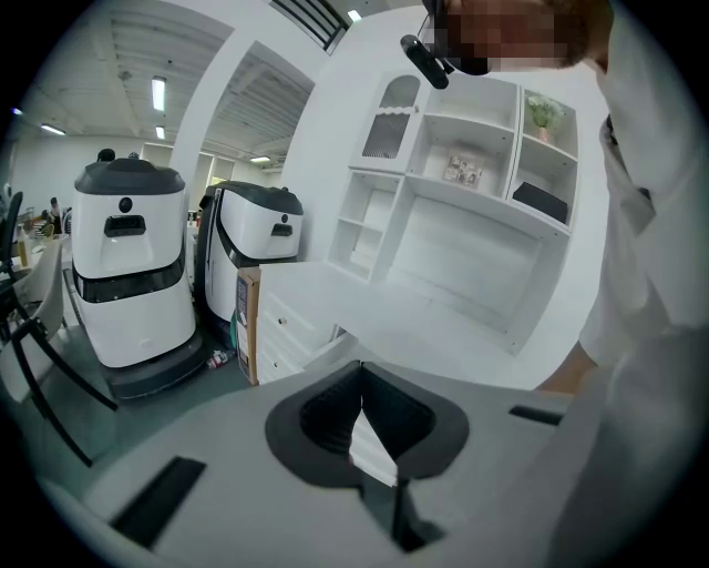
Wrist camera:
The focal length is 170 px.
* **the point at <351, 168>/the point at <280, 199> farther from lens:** the point at <280, 199>
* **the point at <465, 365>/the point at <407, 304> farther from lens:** the point at <407, 304>
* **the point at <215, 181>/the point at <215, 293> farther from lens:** the point at <215, 181>
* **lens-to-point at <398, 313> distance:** 0.57 m
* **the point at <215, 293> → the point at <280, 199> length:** 0.70 m
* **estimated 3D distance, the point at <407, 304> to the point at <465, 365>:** 0.33 m
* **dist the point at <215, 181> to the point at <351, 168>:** 6.33 m
